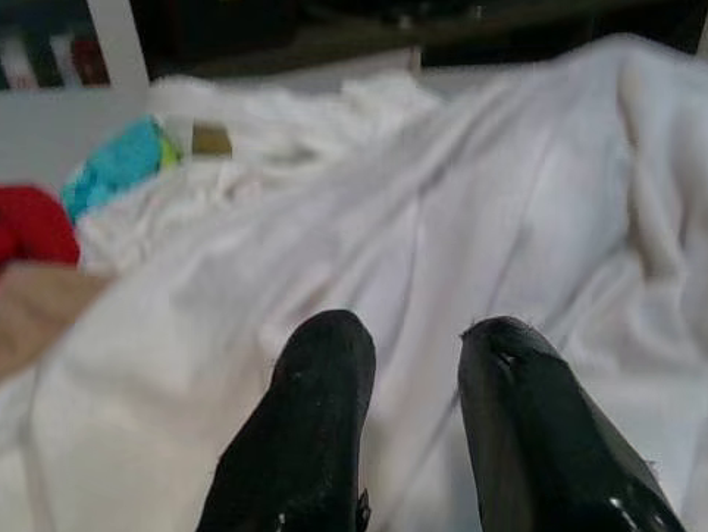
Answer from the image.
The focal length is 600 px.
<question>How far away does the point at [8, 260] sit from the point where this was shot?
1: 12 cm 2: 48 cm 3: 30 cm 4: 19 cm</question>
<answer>3</answer>
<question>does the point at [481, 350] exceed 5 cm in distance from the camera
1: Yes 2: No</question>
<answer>1</answer>
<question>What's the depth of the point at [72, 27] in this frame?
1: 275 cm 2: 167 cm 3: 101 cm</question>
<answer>3</answer>
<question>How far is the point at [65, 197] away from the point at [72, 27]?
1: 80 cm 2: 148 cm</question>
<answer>1</answer>
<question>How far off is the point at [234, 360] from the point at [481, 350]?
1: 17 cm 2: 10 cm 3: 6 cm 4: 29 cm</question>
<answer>2</answer>
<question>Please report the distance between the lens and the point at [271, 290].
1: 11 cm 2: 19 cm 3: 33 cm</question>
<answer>2</answer>
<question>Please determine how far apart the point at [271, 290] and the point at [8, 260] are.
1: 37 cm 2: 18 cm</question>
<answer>2</answer>
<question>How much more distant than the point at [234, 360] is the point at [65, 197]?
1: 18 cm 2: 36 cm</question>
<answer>1</answer>
